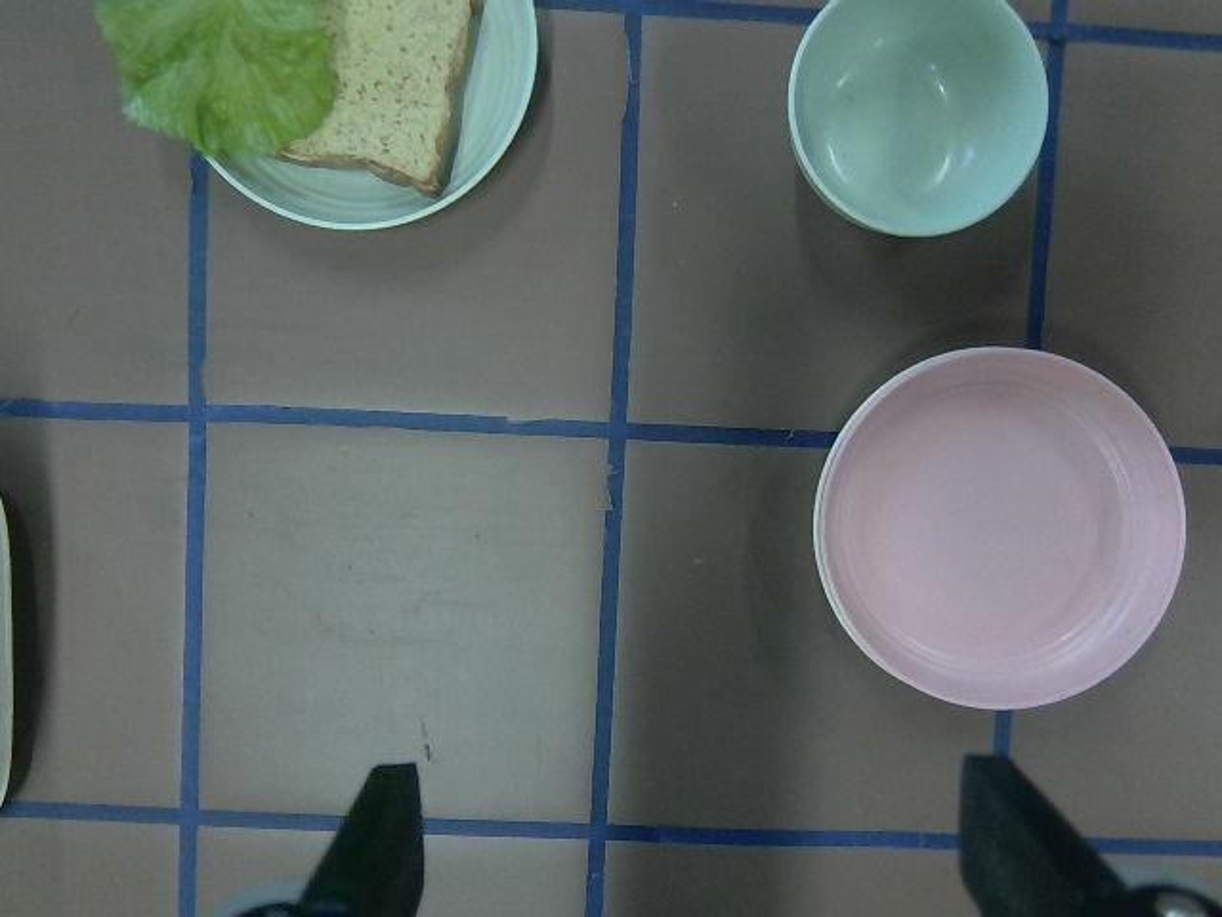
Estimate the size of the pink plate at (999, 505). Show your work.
True span ≈ 20.5 cm
Opposite edges: (816, 528), (1184, 528)
Span in pixels = 1184 - 816 = 368 px
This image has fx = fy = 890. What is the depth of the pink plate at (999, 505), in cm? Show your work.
Distance = focal length * true span / span in pixels = 890 * 20.5 / 368 = 49.6 cm
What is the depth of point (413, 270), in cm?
50.4
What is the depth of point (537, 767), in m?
0.522
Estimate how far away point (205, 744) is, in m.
0.516
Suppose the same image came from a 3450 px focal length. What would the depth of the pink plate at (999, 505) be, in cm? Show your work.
Distance = focal length * true span / span in pixels = 3450 * 20.5 / 368 = 192.2 cm
